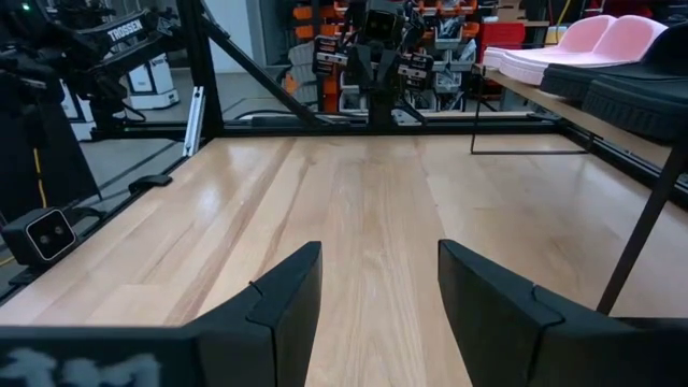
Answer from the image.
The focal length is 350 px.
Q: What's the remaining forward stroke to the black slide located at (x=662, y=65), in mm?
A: ~257 millimetres
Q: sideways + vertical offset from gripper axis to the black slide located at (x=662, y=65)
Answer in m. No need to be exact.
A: 0.29 metres to the right / 0.06 metres up
